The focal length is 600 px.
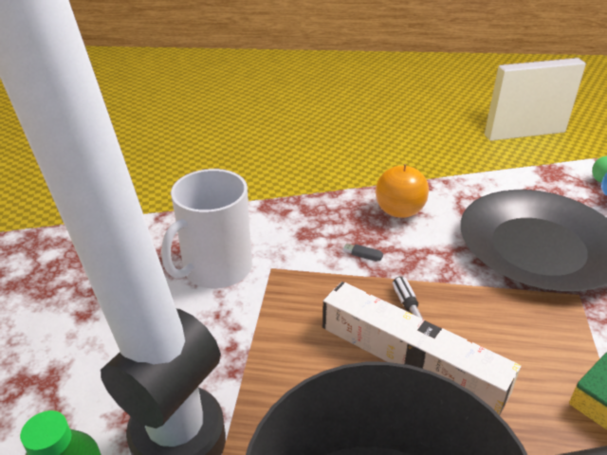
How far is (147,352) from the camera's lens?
44.4 cm

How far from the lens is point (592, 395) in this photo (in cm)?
55.9

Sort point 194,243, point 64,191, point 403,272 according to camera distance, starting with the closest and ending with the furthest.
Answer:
point 64,191, point 194,243, point 403,272

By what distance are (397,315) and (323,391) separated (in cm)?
16.3

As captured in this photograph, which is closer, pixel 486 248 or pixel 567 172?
pixel 486 248

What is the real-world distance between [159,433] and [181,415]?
2.9 centimetres

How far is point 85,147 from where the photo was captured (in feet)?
1.182

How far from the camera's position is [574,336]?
0.655 m

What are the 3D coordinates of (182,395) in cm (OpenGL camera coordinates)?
(-9.3, -12.9, -46.4)

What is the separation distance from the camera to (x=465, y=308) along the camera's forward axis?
0.689m

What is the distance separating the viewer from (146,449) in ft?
1.675

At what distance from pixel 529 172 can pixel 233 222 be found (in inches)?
19.33

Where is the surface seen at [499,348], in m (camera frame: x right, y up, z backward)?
(0.208, -0.129, -0.642)

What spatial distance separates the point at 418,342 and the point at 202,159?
1.680 meters

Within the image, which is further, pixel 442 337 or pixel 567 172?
pixel 567 172

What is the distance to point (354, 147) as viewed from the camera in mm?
2231

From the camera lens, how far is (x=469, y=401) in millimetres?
462
